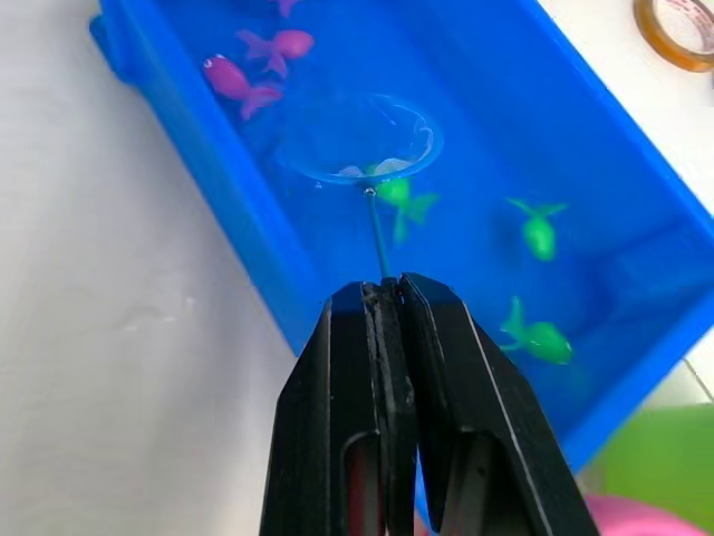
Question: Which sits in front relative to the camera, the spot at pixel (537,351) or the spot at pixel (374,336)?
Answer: the spot at pixel (374,336)

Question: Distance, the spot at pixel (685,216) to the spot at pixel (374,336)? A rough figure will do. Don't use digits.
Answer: two hundred twenty-one millimetres

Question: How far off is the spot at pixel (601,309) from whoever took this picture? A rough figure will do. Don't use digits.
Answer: two hundred forty-six millimetres

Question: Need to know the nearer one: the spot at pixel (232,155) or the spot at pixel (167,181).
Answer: the spot at pixel (232,155)

